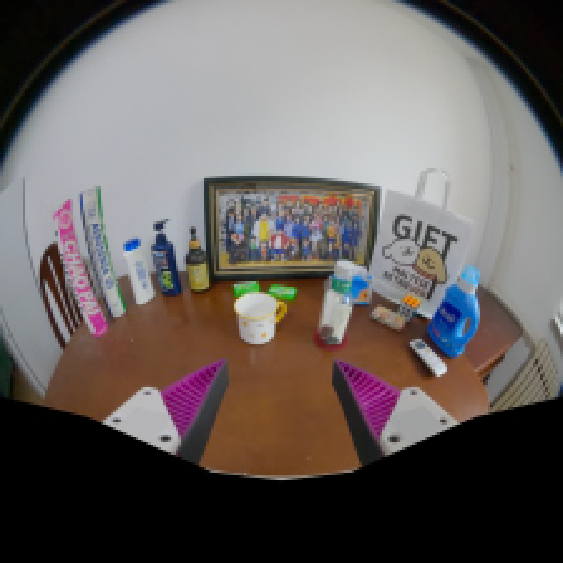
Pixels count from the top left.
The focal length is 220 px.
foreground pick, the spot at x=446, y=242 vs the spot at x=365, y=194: the spot at x=446, y=242
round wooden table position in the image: x=277, y=390
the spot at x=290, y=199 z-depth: 68.2 centimeters
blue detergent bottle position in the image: x=456, y=315
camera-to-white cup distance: 45.5 centimeters
